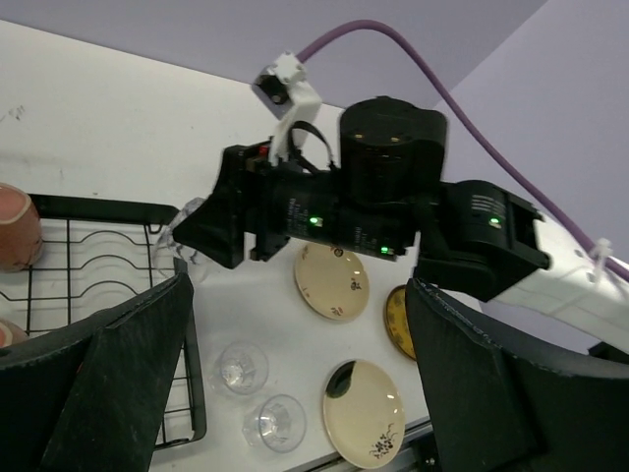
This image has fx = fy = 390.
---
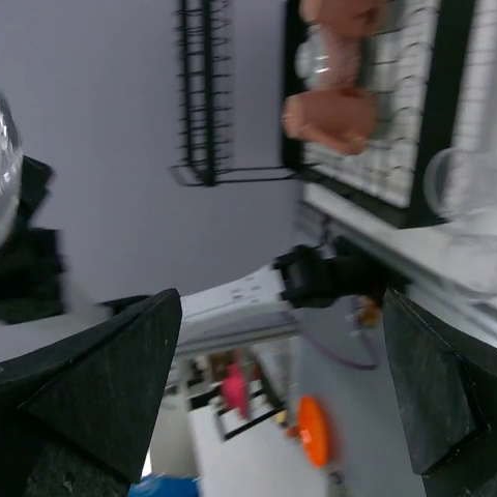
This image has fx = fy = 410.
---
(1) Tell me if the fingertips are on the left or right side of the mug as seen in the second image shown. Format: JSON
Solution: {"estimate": "left"}
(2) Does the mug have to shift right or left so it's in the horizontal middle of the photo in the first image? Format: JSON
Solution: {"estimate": "right"}
